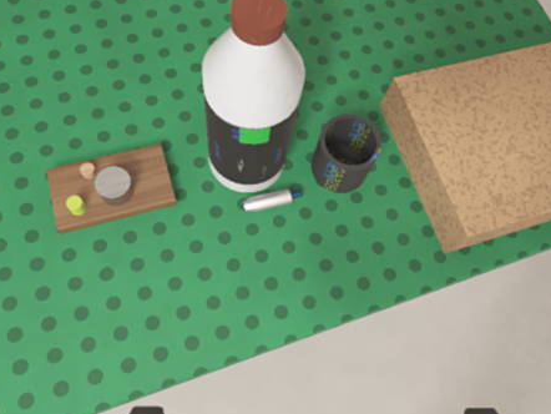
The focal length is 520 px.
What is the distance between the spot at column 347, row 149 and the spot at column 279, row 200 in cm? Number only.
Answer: 8.0
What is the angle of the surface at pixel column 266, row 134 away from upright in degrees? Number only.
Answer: 0
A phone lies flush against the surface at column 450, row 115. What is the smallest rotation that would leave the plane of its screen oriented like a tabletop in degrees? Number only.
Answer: 0
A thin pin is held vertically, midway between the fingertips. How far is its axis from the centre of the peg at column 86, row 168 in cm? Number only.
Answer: 22.6
